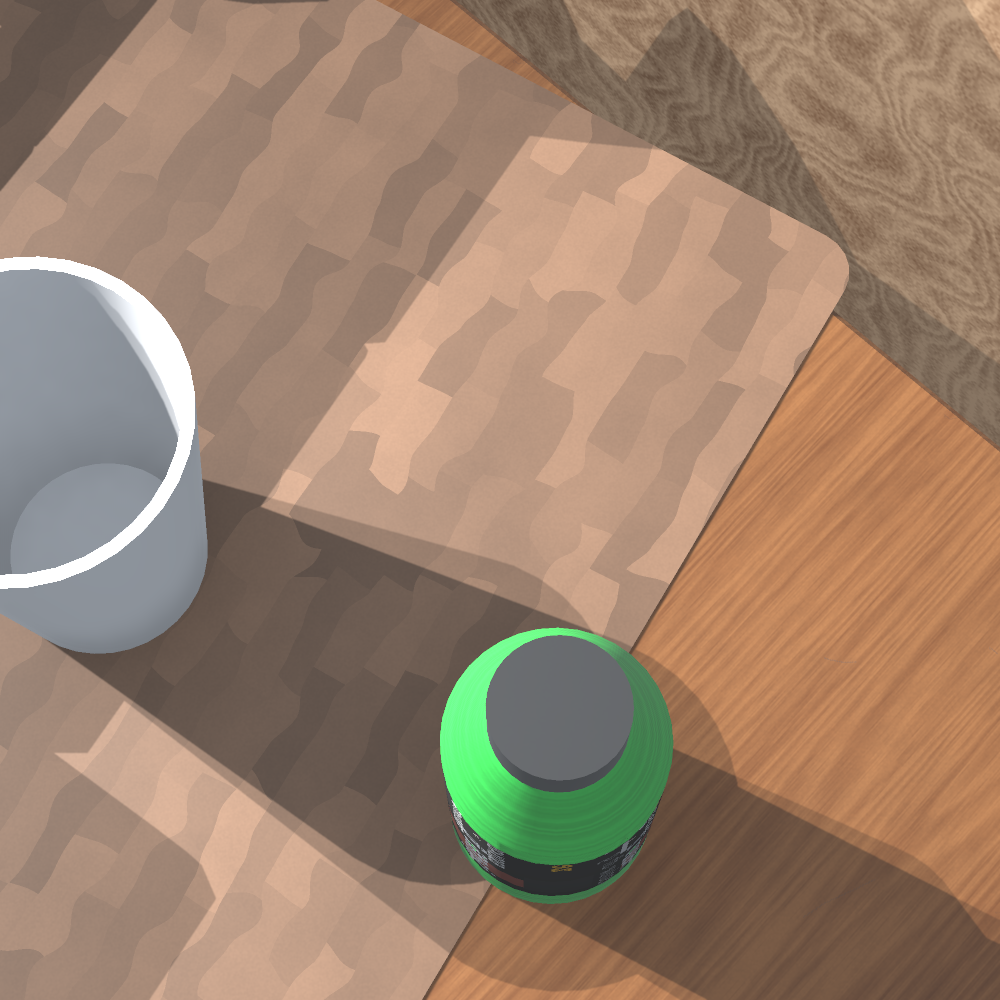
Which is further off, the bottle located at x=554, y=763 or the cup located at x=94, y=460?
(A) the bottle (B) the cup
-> (B)
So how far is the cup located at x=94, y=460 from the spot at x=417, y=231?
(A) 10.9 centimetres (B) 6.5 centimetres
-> (A)
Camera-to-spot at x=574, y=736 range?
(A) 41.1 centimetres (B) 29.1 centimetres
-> (A)
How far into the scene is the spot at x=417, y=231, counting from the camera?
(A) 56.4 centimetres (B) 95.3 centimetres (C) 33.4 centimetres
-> (A)
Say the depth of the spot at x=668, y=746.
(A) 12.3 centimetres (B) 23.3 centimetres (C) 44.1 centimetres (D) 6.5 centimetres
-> (C)
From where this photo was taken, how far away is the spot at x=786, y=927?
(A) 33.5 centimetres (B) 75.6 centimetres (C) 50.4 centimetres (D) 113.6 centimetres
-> (C)
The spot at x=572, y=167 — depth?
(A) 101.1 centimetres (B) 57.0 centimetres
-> (B)
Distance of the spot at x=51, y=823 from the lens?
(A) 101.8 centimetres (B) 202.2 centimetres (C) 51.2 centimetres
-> (C)
